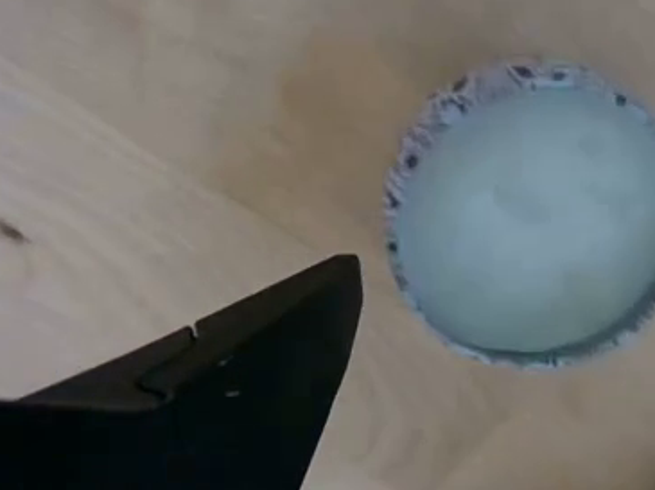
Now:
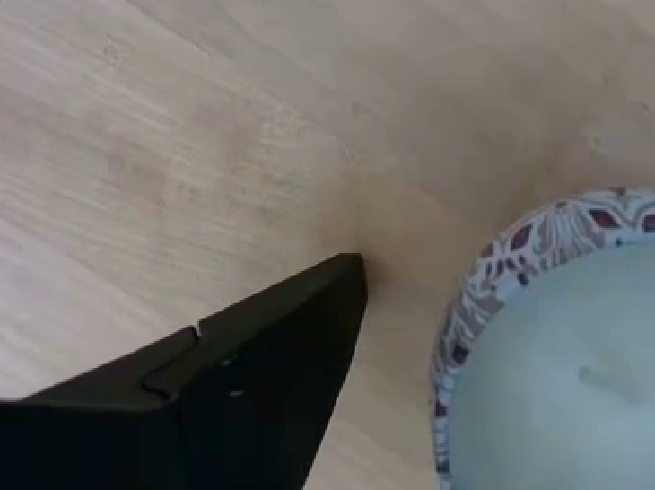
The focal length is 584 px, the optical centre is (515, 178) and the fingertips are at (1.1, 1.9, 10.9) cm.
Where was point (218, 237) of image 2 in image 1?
[194, 80]
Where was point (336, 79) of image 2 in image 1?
out of view
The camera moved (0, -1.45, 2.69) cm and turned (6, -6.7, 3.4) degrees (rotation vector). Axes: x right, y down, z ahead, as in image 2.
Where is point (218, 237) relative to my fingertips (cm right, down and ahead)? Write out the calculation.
Match in image 1: (194, 80)
Lens distortion: small
Corrected for the turn = (194, 80) rotated by (-6, 6.7, -3.4) degrees = (278, 162)
Shift in y = 162 - 237 = -75 px
Pixels from centre = 162 - 178 = -16 px
Depth = (focal length * move down - pixels from centre * move ahead) / shift = (584 * (-1.45) - (-16) * 2.69) / (-75) = (-846.8 - (-43.04)) / (-75) = -803.76 / (-75) = 10.7 cm
Right of the camera = (x - centre x) * depth / focal length = (218 - 515) * 10.7 / 584 = -5.4 cm
Down from the camera = (y - centre y) * depth / focal length = (237 - 178) * 10.7 / 584 = 1.1 cm
From the fingertips = (right, down, depth) - fingertips = (-5.4, 1.1, 10.7) - (1.1, 1.9, 10.9) = (-6.5, -0.8, -0.2) cm
Would the fingertips close on that exact spot? no
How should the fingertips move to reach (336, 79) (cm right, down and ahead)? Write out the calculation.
Match in image 1: out of view, so can't triangulate
Estimated depth: about 10.1 cm
Right of the camera = (x - centre x) * depth / focal length = (336 - 515) * 10.1 / 584 = -3.1 cm
Down from the camera = (y - centre y) * depth / focal length = (79 - 178) * 10.1 / 584 = -1.7 cm
From the fingertips = (right, down, depth) - fingertips = (-3.1, -1.7, 10.1) - (1.1, 1.9, 10.9) = (-4.2, -3.6, -0.8) cm
Would the fingertips close on that exact spot? no
